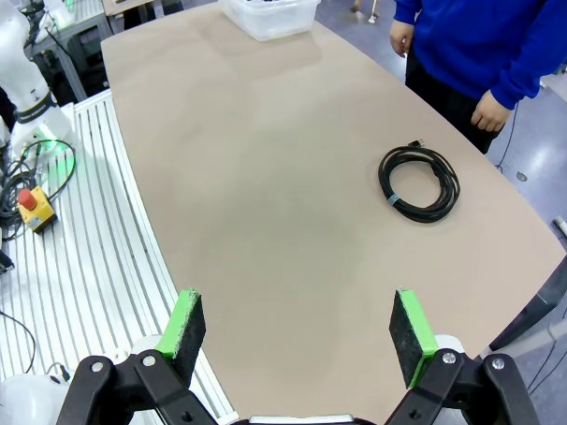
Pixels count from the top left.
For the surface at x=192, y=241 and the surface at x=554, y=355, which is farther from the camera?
The surface at x=554, y=355.
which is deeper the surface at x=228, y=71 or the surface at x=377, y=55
The surface at x=377, y=55.
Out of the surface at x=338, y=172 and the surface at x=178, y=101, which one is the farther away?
The surface at x=178, y=101.
